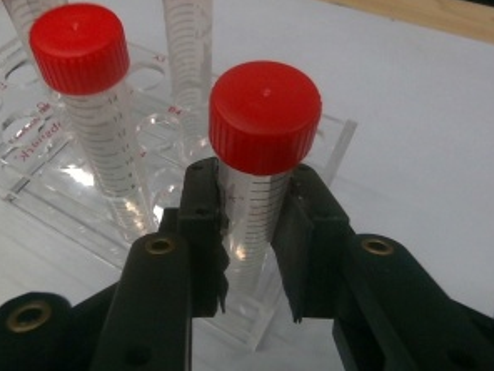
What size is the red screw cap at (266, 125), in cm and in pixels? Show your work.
Physical span: about 2.2 cm
Opposite edges: (266, 62), (266, 174)
Span in the image = 174 - 62 = 112 px
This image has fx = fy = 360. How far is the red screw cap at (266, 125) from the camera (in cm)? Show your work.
Depth = focal length * physical span / span in the image = 360 * 2.2 / 112 = 7.1 cm
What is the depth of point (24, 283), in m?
0.176
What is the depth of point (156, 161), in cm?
11.9
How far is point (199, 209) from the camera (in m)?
0.079
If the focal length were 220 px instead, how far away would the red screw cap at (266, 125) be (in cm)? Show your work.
Depth = focal length * physical span / span in the image = 220 * 2.2 / 112 = 4.3 cm
